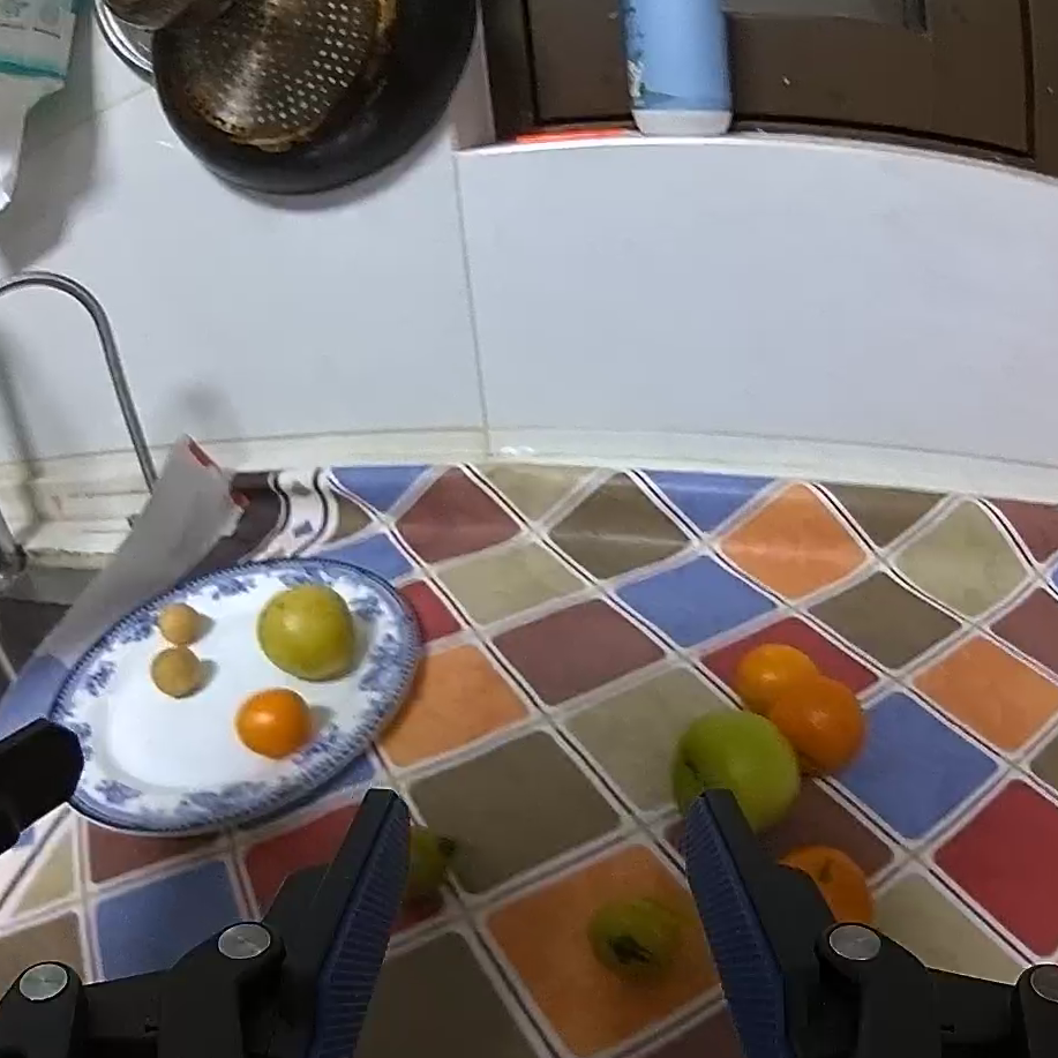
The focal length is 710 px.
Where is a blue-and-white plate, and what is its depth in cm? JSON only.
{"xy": [169, 765], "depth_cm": 30.9}
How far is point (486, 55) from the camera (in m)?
0.365
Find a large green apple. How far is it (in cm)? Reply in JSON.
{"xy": [726, 749], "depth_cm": 24.5}
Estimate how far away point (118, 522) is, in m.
0.562
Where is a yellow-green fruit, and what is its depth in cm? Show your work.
Location: (304, 629)
Endpoints: (298, 587), (314, 679)
Span in pixels = sqrt((314 - 298)^2 + (679 - 587)^2) = 93 px
True span: about 4.7 cm
Depth = focal length * true span / span in pixels = 710 * 4.7 / 93 = 35.9 cm
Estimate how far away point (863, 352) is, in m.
0.376
